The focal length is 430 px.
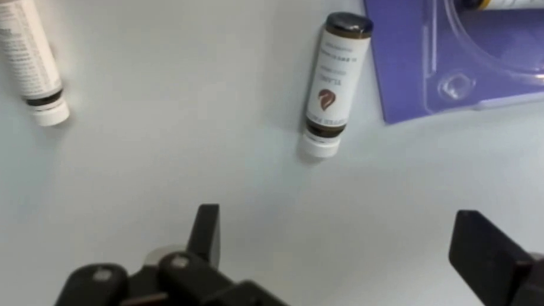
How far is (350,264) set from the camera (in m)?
0.34

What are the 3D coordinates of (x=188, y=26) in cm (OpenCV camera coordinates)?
(-4.6, -6.9, 24.1)

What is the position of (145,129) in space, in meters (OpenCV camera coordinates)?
(-0.082, -0.015, 0.281)

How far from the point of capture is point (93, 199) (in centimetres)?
31.7

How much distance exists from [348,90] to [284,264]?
0.17 m

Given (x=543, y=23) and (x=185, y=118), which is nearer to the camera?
(x=543, y=23)

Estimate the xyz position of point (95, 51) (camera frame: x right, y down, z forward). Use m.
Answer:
(-0.103, -0.059, 0.252)

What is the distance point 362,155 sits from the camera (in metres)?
0.28

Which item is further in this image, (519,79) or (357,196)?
(357,196)

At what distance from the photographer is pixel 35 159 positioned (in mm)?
299

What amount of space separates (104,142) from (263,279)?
16.8 cm

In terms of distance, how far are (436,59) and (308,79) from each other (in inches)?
2.76

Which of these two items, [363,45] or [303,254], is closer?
[363,45]

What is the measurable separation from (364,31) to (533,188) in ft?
0.55

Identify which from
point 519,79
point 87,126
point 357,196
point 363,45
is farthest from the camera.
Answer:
point 357,196

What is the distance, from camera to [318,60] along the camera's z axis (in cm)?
23.7

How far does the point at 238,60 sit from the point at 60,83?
0.11m

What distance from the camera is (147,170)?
299 millimetres

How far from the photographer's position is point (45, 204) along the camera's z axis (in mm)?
323

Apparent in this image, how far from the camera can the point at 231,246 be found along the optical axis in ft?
1.10

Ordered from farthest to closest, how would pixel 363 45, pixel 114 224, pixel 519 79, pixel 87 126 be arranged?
pixel 114 224
pixel 87 126
pixel 519 79
pixel 363 45

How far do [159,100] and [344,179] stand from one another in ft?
0.43

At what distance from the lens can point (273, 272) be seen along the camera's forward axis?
351 millimetres
